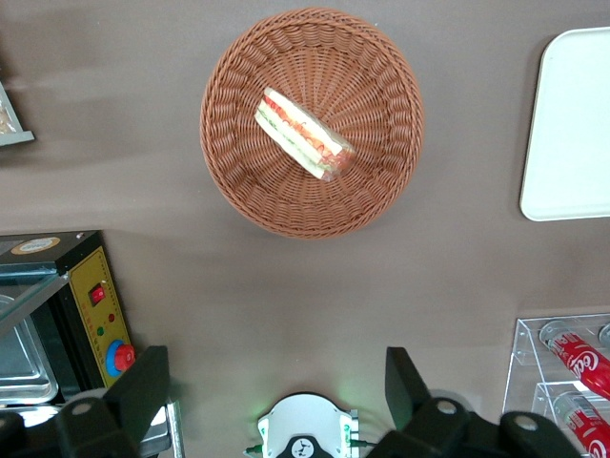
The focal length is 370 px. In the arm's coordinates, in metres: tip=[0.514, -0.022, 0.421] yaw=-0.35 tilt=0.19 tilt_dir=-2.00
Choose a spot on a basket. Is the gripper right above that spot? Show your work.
Basket: at (327, 59)
Spot straight below the gripper: (301, 173)
Error right in the image ≈ 0.036 m
Error up in the image ≈ 0.153 m
Image right, in the arm's axes = (cos(yaw), sin(yaw)) = (cos(-0.35), sin(-0.35)) = (0.939, -0.343)
Image up, in the arm's axes = (-sin(yaw), cos(yaw)) = (0.343, 0.939)
Move = error right × image right + error up × image up = 0.036 × (0.939, -0.343) + 0.153 × (0.343, 0.939) = (0.086, 0.131) m
Target = tip + move = (0.514, -0.022) + (0.086, 0.131) = (0.600, 0.109) m
Length of the move = √(0.086² + 0.131²) = 0.157 m
Lined up (within 0.02 m)? 0.157 ≥ 0.02, so no
